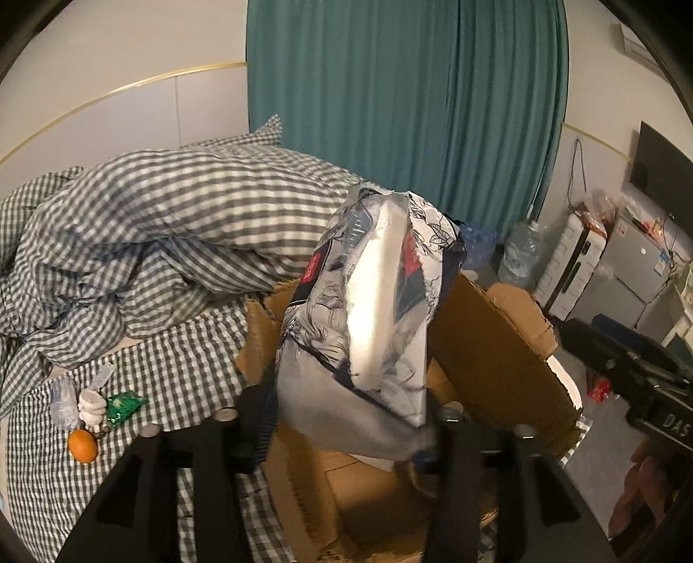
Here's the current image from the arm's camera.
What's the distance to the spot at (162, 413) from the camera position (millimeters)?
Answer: 312 millimeters
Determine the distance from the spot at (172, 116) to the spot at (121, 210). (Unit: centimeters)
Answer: 93.9 centimeters
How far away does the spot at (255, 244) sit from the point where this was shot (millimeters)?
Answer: 299 millimeters
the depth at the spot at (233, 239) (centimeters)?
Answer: 29.6 centimeters
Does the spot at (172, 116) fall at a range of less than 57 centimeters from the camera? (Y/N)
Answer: N
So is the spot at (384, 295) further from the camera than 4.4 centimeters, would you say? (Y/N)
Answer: Y
